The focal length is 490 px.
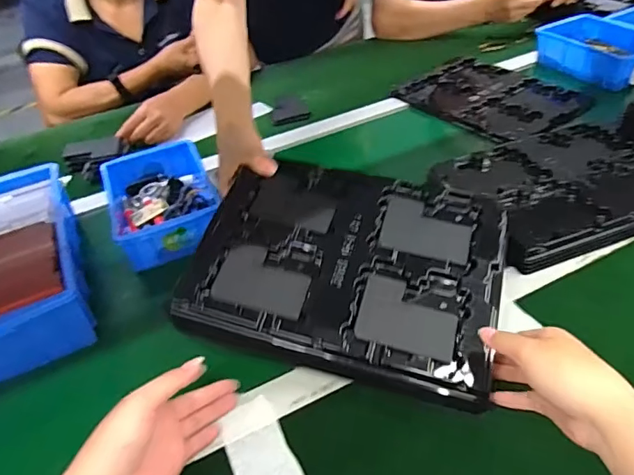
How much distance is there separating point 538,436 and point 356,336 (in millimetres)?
173

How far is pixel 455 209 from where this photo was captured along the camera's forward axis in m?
0.515

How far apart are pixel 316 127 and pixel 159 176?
28.1 centimetres

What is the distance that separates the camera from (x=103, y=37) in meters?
1.074

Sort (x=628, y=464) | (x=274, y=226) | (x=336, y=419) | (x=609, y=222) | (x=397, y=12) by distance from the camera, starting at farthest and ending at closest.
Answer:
(x=397, y=12), (x=609, y=222), (x=274, y=226), (x=336, y=419), (x=628, y=464)

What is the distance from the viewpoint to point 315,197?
21.05 inches

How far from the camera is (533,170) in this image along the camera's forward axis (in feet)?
2.223

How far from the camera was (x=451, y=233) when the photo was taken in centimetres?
49.9

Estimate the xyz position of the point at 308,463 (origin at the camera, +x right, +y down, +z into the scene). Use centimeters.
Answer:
(-0.7, 18.9, 41.3)

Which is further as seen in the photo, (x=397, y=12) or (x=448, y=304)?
(x=397, y=12)

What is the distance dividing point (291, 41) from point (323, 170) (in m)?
0.682

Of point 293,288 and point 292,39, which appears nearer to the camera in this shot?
point 293,288

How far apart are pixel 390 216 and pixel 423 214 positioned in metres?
0.035

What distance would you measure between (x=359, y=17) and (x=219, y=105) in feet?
2.599

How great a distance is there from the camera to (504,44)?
1.051 m

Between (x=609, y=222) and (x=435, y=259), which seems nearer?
(x=435, y=259)

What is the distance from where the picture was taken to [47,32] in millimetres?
1021

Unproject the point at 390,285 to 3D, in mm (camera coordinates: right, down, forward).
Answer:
(70, 46, 469)

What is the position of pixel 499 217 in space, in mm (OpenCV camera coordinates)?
(186, -20, 504)

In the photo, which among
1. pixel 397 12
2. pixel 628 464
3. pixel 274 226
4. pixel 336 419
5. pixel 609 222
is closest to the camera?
pixel 628 464

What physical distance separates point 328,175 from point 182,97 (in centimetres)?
47.8

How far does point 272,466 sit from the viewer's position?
0.413m

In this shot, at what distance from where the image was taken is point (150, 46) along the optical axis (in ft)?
3.604
